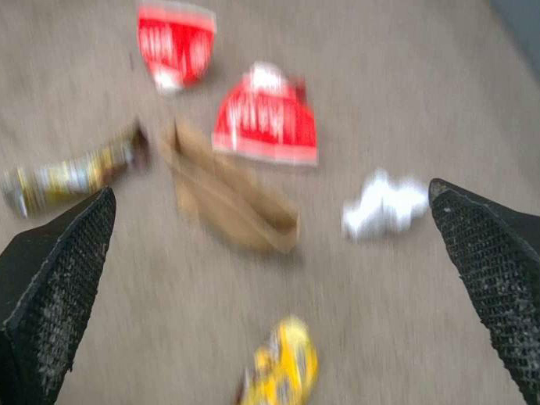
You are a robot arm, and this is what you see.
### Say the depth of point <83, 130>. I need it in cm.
About 46.6cm.

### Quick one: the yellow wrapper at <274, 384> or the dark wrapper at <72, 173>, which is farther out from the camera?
The dark wrapper.

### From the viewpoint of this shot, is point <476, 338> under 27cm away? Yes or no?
No.

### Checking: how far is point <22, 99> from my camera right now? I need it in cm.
About 47.5cm.

